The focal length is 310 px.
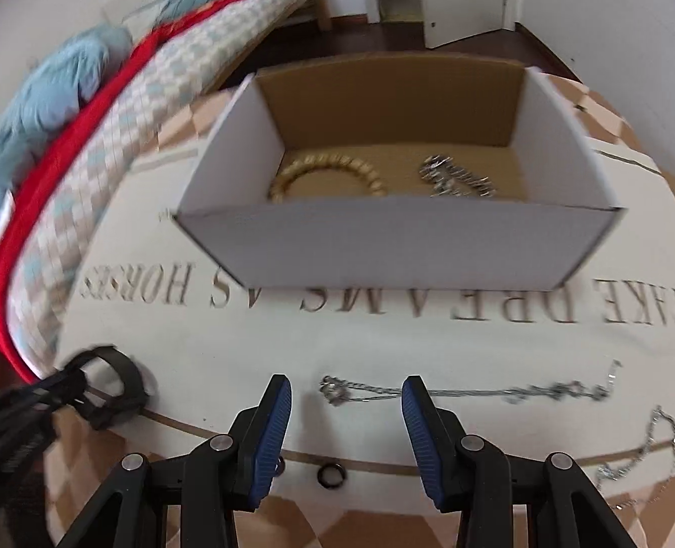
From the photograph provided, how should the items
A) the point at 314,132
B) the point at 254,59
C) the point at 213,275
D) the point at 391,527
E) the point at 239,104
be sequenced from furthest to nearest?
the point at 254,59, the point at 314,132, the point at 213,275, the point at 239,104, the point at 391,527

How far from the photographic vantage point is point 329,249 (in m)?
0.130

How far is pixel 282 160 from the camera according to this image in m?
0.220

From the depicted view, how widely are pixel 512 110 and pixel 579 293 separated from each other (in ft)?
0.412

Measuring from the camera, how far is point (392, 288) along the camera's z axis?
0.516ft

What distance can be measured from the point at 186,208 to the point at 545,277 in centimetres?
17.0

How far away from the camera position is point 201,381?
0.155 m

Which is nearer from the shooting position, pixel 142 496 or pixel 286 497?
pixel 142 496

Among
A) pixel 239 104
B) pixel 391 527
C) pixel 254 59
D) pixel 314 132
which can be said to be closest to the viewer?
pixel 391 527

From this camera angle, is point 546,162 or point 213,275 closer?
point 546,162

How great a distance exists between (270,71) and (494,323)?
20.1 cm

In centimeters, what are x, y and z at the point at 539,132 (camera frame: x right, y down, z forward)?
(11.6, -8.7, 14.0)

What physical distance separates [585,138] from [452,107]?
99mm

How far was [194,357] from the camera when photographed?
16.3cm

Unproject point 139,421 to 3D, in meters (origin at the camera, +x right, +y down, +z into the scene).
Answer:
(-0.126, 0.089, 0.149)

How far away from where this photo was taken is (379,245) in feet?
0.404

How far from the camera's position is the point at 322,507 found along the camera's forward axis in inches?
4.46

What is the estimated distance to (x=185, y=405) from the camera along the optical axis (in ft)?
0.491

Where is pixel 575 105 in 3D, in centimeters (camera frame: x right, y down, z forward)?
(24.0, -18.3, 21.2)

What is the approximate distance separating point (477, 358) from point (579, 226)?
3.06 inches

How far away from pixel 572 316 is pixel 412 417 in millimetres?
111

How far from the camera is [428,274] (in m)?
0.140

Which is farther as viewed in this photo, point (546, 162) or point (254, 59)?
point (254, 59)
